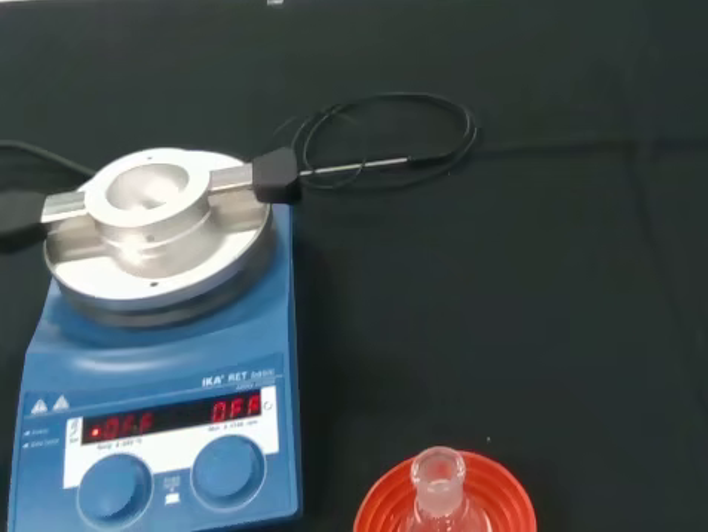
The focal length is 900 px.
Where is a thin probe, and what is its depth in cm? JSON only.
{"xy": [377, 165], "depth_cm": 77.9}
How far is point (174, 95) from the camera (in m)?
0.869
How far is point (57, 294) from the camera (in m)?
0.584
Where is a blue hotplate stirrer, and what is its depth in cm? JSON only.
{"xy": [161, 406], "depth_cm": 53.5}
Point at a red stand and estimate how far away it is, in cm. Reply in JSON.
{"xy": [389, 507], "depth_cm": 48.4}
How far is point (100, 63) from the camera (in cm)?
91.7
